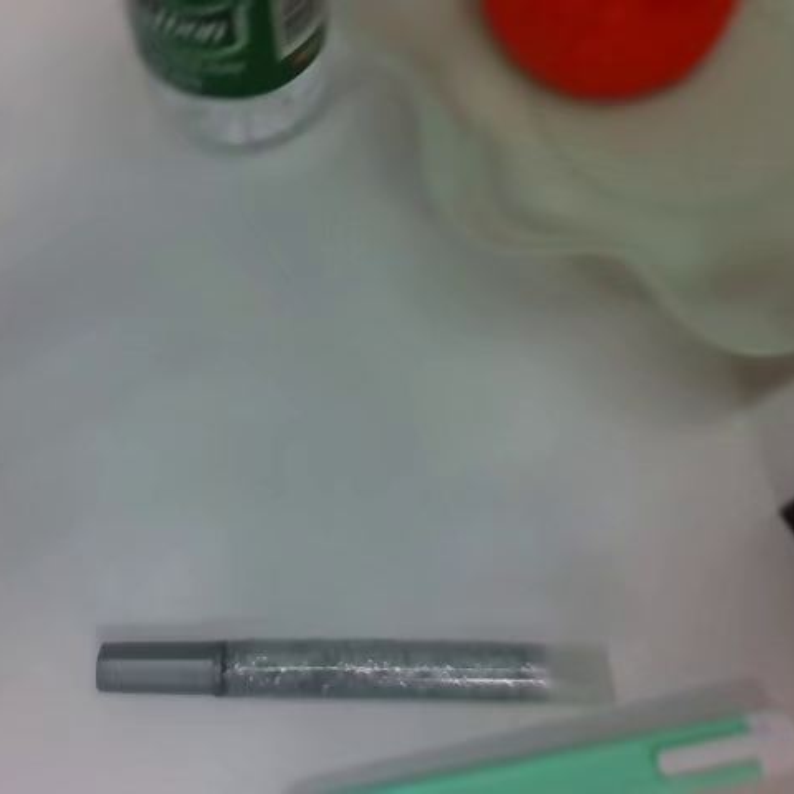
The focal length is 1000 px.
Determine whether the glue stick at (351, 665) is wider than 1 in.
no

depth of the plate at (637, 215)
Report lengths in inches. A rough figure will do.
12 in

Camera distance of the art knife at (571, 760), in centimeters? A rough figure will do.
25 cm

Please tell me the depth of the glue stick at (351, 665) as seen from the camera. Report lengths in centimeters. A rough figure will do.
26 cm

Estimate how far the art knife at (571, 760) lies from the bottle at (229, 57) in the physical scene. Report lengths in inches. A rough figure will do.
8 in

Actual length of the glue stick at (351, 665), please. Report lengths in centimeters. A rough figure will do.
13 cm

